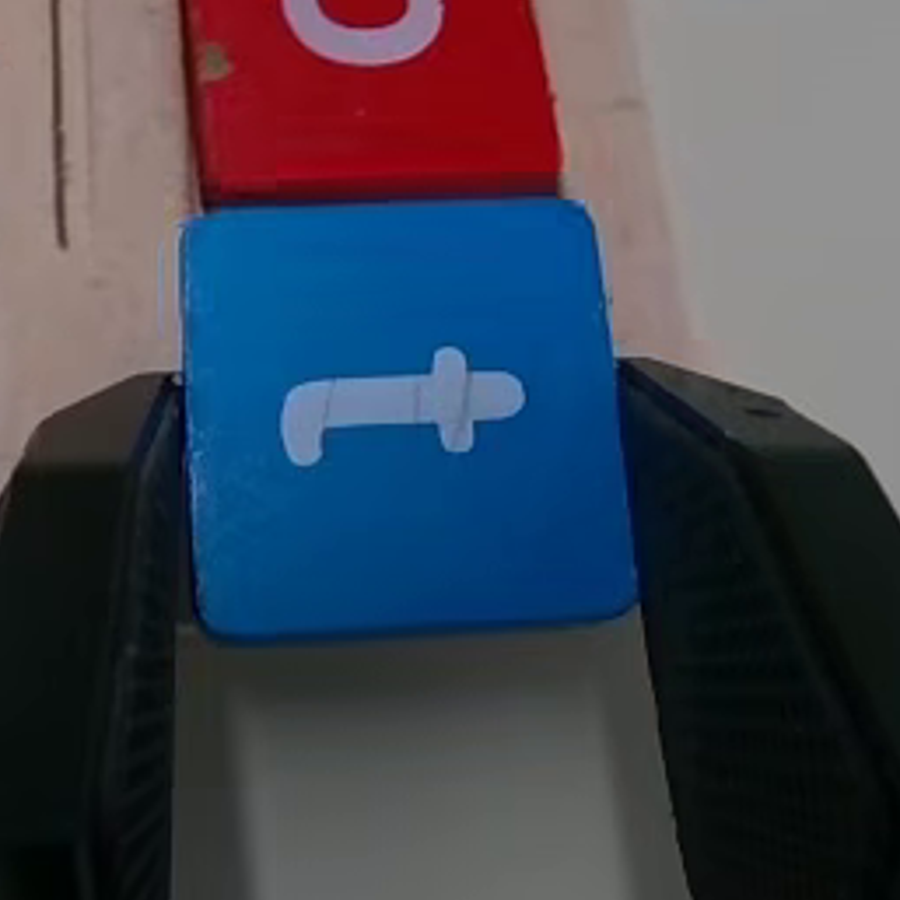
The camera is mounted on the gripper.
<question>I'm curious how wide the blue tile seen at (351, 520) is.</question>
<answer>3.0 cm</answer>
<question>What's the range from the camera to the blue tile seen at (351, 520)?</question>
<answer>9.2 cm</answer>
